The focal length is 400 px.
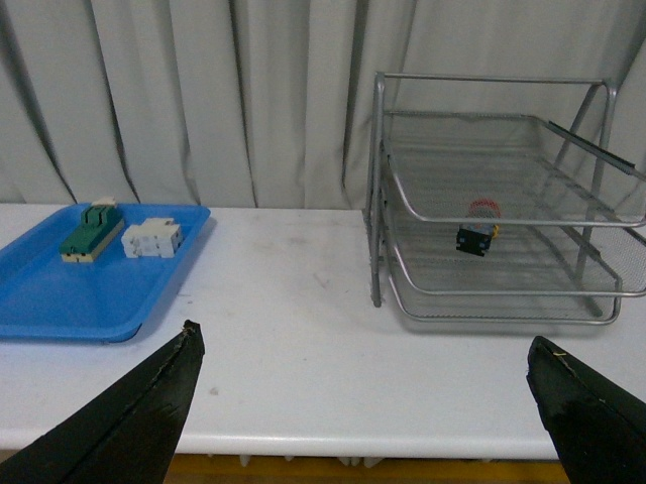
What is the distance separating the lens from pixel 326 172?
0.695 meters

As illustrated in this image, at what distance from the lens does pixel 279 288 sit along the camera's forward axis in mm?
543

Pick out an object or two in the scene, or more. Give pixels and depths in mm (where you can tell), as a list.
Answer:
- green-and-beige flat switch [91,230]: 613 mm
- blue plastic tray [61,297]
- rack [505,217]

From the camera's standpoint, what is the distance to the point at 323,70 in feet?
1.957

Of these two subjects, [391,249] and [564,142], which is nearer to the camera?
[391,249]

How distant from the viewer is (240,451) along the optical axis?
34.8 cm

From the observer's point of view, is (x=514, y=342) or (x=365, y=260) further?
(x=365, y=260)

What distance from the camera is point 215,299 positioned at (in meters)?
0.523

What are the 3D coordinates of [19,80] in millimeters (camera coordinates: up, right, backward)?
(264, -477, -628)

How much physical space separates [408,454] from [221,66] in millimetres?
564

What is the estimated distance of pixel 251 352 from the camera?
44.5cm

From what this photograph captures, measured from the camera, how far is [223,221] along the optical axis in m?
0.710

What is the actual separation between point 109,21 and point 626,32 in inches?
29.21

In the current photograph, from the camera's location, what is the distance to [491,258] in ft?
1.997

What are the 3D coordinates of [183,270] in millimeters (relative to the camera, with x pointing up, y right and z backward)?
(-33, -201, -579)

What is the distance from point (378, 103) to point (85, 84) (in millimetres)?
462

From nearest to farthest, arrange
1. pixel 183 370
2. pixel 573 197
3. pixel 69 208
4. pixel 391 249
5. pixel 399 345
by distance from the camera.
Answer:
pixel 183 370 → pixel 399 345 → pixel 391 249 → pixel 573 197 → pixel 69 208

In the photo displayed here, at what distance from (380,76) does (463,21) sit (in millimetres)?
187
